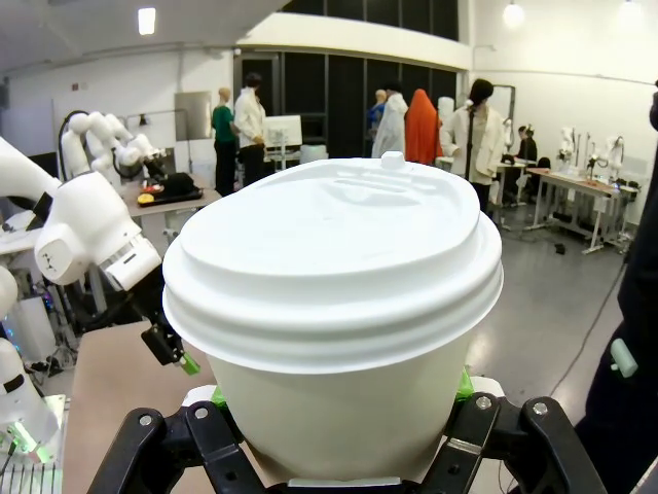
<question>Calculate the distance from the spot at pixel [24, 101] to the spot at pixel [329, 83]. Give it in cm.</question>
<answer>I get 533.5cm.</answer>
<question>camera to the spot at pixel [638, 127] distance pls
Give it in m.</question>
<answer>About 4.197m.</answer>
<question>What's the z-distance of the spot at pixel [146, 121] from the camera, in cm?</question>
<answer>Looks like 546.5cm.</answer>
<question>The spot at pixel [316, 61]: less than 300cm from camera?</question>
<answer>No</answer>
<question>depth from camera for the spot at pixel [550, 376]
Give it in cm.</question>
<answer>About 191.9cm from the camera.</answer>
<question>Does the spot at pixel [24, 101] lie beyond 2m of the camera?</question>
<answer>Yes</answer>
